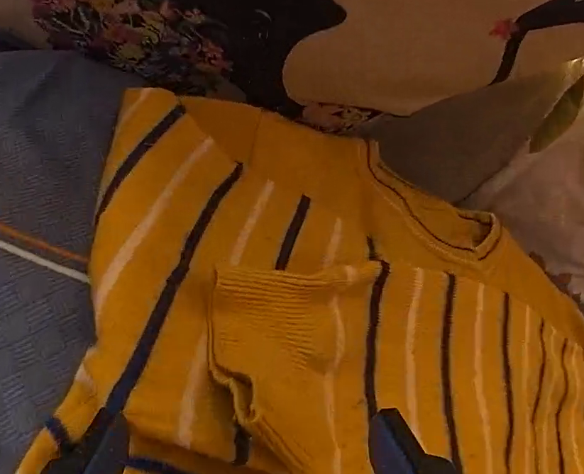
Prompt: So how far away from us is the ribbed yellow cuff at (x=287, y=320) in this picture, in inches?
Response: It's roughly 6.4 inches from the lens.

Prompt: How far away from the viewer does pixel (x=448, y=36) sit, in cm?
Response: About 18.4 centimetres.

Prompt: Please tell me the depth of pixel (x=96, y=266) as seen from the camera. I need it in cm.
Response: Somewhere near 14.2 centimetres.

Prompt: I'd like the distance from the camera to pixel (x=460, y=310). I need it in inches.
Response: Approximately 8.3 inches.

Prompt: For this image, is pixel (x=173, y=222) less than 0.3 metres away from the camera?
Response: Yes

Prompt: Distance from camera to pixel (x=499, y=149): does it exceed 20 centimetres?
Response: Yes

